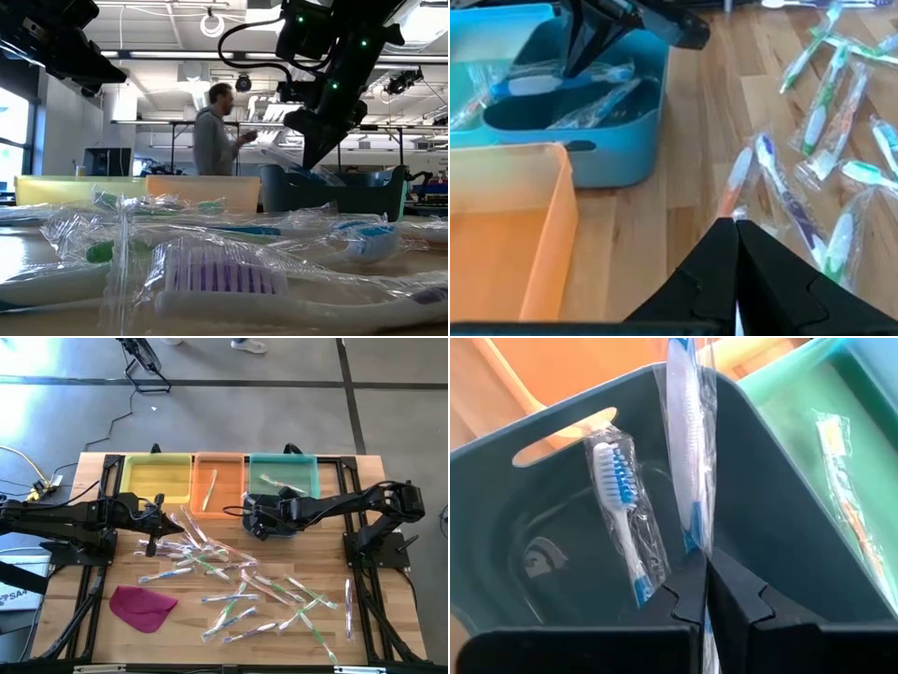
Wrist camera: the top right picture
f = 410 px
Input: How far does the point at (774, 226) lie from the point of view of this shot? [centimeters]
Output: Roughly 32.4 centimeters from the viewpoint.
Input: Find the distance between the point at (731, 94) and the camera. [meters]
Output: Looks like 0.465 meters.
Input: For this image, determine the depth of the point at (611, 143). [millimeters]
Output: Its depth is about 328 millimeters.
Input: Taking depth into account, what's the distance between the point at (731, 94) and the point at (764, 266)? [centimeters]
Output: Roughly 40.4 centimeters.
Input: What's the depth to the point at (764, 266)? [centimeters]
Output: Looks like 7.6 centimeters.
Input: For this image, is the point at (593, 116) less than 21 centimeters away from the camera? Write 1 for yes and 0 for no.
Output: 0
